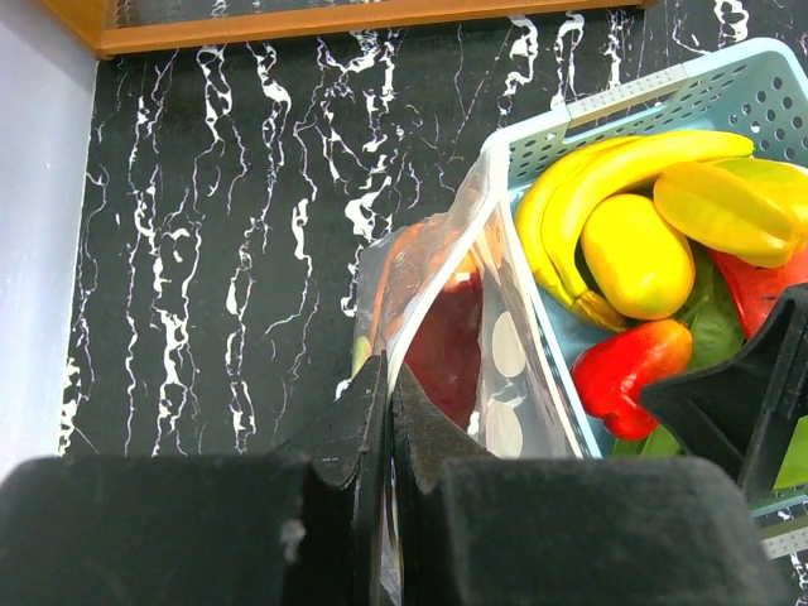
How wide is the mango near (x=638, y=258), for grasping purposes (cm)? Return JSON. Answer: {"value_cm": 8.4}
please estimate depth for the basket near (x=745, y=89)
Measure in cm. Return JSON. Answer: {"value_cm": 34.2}
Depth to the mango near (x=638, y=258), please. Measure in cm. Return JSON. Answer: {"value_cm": 31.1}
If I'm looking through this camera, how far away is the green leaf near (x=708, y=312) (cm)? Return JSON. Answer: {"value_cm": 32.1}
